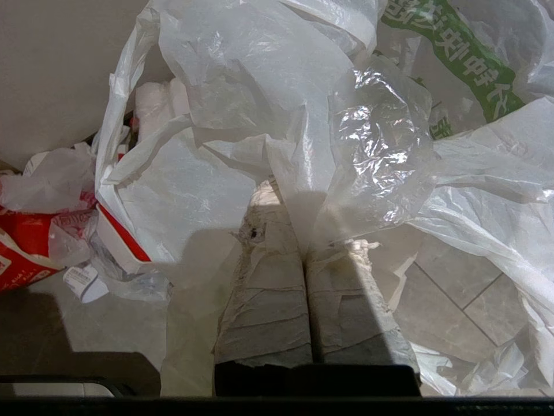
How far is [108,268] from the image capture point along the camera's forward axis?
70.9cm

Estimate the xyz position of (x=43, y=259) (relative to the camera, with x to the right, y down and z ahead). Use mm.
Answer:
(-457, 101, 704)

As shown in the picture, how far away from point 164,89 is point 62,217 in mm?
334

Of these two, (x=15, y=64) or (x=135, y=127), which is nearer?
(x=15, y=64)

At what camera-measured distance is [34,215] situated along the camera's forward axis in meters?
0.706

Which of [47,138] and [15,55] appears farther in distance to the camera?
[47,138]

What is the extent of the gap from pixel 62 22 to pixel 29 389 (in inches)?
23.45

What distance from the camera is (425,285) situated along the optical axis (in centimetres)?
73.4

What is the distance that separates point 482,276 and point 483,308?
6.3 centimetres

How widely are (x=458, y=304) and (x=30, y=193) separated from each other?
80.5 cm

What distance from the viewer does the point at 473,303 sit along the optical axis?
2.367 feet

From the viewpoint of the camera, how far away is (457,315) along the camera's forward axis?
0.712 meters

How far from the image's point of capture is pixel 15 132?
730 millimetres

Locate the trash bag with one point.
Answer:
[370, 150]

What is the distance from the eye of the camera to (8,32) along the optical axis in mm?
601

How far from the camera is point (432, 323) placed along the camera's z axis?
2.314 ft

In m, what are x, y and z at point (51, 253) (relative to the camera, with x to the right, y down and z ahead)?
(-0.416, 0.083, 0.663)

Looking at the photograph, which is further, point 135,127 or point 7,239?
point 135,127
